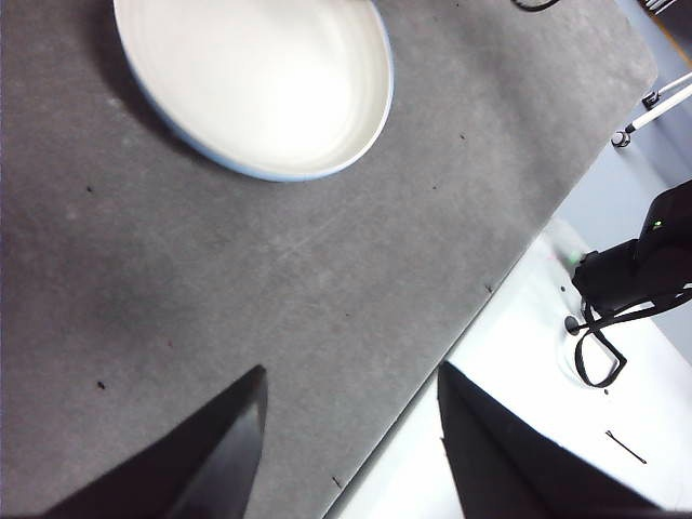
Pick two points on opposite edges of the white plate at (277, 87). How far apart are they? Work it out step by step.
Physical size ≈ 20.1 cm
Opposite edges: (144, 90), (391, 90)
Size in the image = 391 - 144 = 247 px
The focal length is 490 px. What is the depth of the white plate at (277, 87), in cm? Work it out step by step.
Distance = focal length · physical size / size in the image = 490 · 20.1 / 247 = 39.9 cm
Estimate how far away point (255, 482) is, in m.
0.302
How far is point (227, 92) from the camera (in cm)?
37.7
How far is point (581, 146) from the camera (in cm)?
60.7
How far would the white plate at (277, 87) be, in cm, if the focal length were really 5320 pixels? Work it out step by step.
Distance = focal length · physical size / size in the image = 5320 · 20.1 / 247 = 432.9 cm
